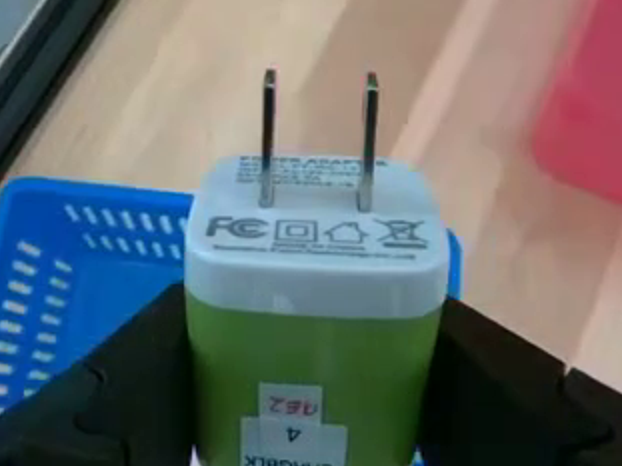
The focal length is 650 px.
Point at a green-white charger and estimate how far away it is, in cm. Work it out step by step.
Location: (317, 237)
Edges: (184, 279), (446, 289)
Size in the image = sqrt((446 - 184)^2 + (289 - 279)^2) = 262 px
Real size ≈ 3.1 cm
Distance = focal length * real size / size in the image = 650 * 3.1 / 262 = 7.7 cm
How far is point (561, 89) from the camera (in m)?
0.265
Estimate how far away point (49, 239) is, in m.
0.234
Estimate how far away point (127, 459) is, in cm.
6.0
